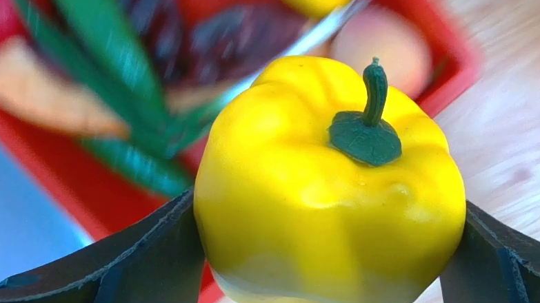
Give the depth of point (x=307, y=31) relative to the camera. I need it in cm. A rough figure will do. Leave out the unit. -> 35
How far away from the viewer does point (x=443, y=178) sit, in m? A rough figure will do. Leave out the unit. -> 0.11
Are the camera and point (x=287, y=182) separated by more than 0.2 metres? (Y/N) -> N
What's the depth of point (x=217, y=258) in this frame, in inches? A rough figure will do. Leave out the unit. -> 5
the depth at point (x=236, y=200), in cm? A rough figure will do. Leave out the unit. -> 11
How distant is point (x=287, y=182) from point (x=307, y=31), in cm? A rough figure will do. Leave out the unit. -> 27
